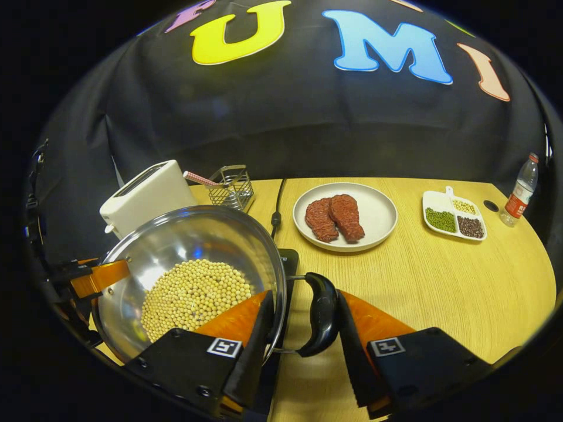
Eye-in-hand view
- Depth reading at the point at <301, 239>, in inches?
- 14.0 inches
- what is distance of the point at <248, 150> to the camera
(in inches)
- 21.9 inches
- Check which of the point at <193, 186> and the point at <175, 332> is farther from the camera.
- the point at <193, 186>
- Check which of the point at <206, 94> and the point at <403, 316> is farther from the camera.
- the point at <206, 94>
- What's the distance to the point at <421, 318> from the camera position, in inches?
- 6.5 inches
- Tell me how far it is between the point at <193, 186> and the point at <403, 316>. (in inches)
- 27.4 inches
